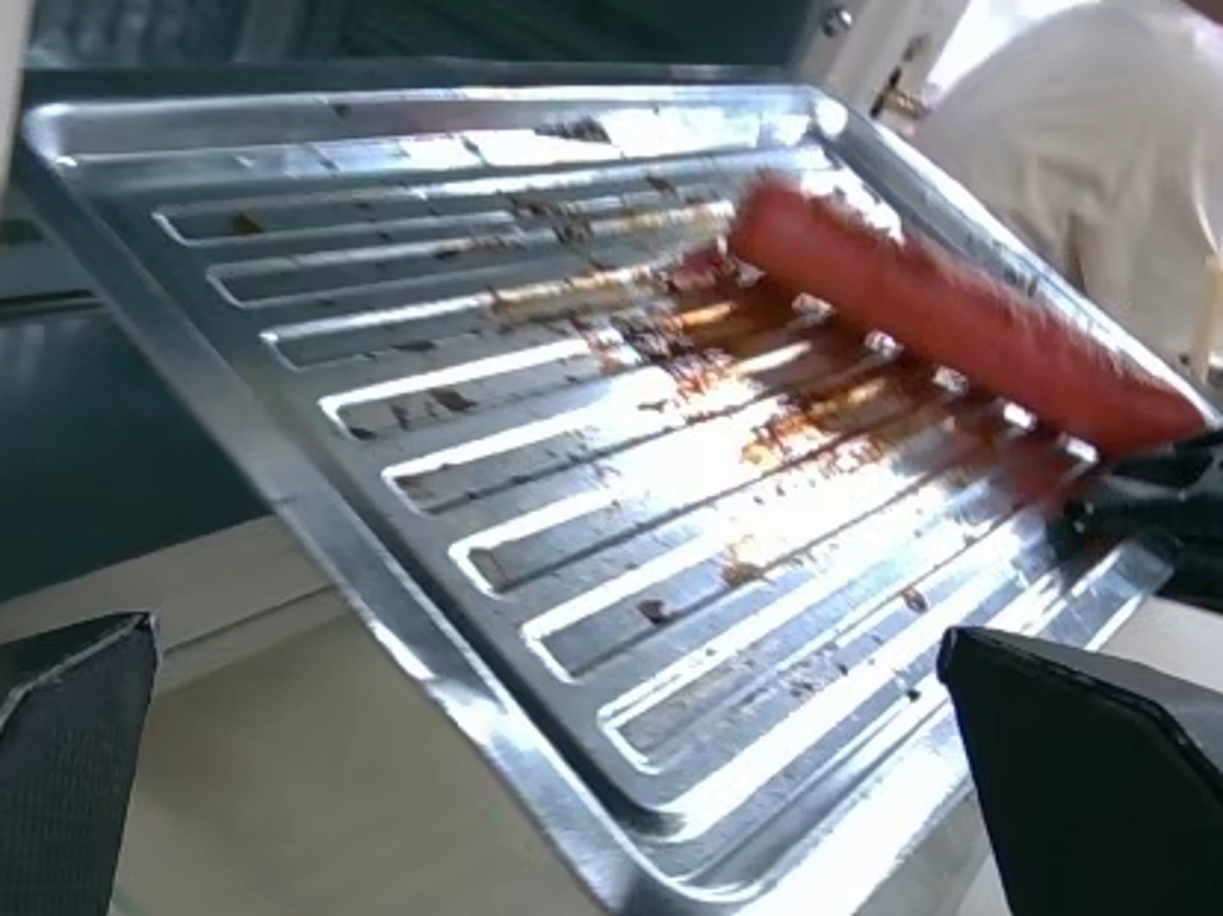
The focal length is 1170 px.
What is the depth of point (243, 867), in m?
0.215
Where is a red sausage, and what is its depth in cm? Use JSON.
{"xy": [958, 317], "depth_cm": 26.0}
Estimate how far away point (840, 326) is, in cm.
26.8
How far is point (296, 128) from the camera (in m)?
0.221
